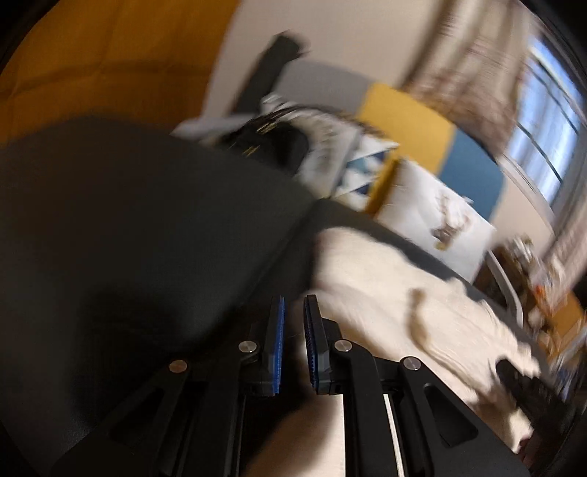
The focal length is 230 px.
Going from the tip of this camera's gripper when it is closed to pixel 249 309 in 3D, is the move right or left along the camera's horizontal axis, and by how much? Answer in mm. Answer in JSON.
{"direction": "left", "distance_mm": 32}

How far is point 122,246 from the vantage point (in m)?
0.16

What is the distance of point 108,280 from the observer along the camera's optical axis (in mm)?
135

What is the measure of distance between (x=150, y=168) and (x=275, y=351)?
0.32m

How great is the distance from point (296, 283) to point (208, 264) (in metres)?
0.08

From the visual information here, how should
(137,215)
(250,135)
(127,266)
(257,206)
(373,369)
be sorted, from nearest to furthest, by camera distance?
1. (373,369)
2. (127,266)
3. (137,215)
4. (257,206)
5. (250,135)

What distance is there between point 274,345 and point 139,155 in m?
0.38

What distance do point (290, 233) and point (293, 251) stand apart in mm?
31

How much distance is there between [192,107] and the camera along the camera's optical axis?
1.07 metres

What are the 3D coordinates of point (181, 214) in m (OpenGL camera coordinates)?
(-0.118, 0.034, -0.225)

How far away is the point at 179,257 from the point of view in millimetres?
182

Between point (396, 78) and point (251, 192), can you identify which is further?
point (396, 78)

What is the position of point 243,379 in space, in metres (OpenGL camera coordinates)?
(-0.015, -0.044, -0.063)

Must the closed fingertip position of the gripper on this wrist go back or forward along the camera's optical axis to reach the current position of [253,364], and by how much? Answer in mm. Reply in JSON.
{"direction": "back", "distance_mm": 60}

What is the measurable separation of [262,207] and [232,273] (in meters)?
0.12

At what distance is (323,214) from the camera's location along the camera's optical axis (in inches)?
13.05

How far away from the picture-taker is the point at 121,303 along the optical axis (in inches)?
5.05

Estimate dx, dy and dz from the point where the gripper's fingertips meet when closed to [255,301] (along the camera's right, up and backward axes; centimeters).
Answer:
(-2.8, -1.2, -4.9)

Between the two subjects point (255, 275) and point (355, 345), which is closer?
point (355, 345)

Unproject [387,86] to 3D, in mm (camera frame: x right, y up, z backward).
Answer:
(397, 641, -679)

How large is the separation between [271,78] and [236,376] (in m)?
1.08

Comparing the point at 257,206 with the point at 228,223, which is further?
the point at 257,206

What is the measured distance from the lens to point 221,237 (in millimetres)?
220

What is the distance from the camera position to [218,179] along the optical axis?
30.8 centimetres

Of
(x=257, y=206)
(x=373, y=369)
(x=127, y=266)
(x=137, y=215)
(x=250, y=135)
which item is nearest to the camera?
(x=373, y=369)

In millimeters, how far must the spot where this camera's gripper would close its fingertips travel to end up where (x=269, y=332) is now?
46

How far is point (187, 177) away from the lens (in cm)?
28.7
